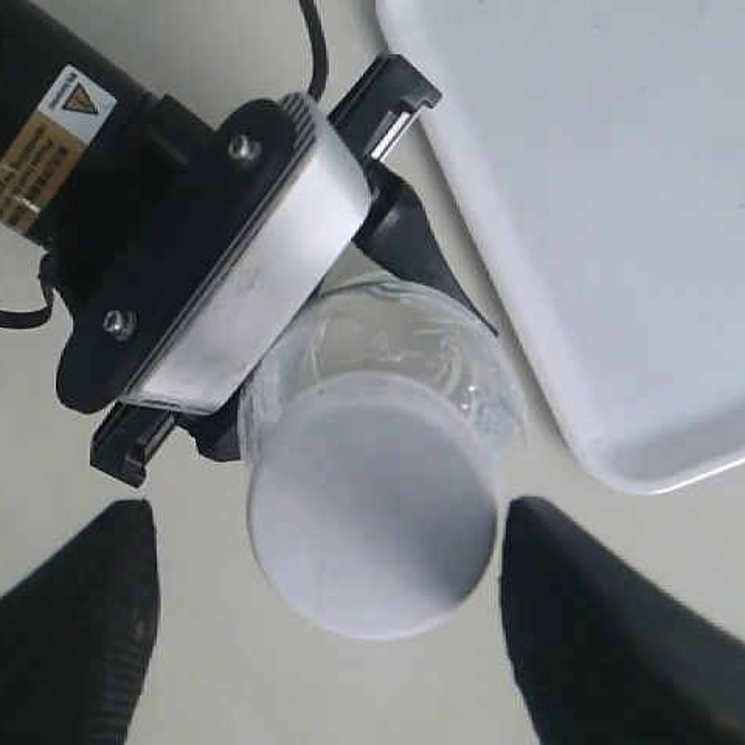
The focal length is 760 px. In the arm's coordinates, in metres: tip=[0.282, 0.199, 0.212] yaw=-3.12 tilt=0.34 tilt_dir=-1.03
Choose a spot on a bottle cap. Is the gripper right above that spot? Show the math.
Bottle cap: at (371, 511)
Spot straight below the gripper: (333, 558)
Offset right in the image: about 0.006 m
Offset up in the image: about 0.009 m
Image right, in the arm's axes = (cos(yaw), sin(yaw)) = (cos(-3.12), sin(-3.12)) = (-1.000, -0.022)
Image up, in the arm's axes = (-sin(yaw), cos(yaw)) = (0.022, -1.000)
Move = offset right * image right + offset up * image up = 0.006 * (-1.000, -0.022) + 0.009 * (0.022, -1.000) = (-0.006, -0.009) m
Goal = tip + move = (0.282, 0.199) + (-0.006, -0.009) = (0.276, 0.190) m
Distance to move = sqrt((-0.006)^2 + (-0.009)^2) = 0.011 m
Lined up (within 0.02 m)? 0.011 < 0.02, so yes
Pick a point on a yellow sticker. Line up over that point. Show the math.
Yellow sticker: at (55, 132)
Spot straight below the gripper: (333, 558)
Offset right in the image: about -0.083 m
Offset up in the image: about 0.081 m
Image right, in the arm's axes = (cos(yaw), sin(yaw)) = (cos(-3.12), sin(-3.12)) = (-1.000, -0.022)
Image up, in the arm's axes = (-sin(yaw), cos(yaw)) = (0.022, -1.000)
Move = offset right * image right + offset up * image up = -0.083 * (-1.000, -0.022) + 0.081 * (0.022, -1.000) = (0.085, -0.079) m
Goal = tip + move = (0.282, 0.199) + (0.085, -0.079) = (0.367, 0.120) m
Distance to move = sqrt(0.085^2 + (-0.079)^2) = 0.116 m
Lined up to begin with (within 0.02 m)? 0.116 >= 0.02, so no
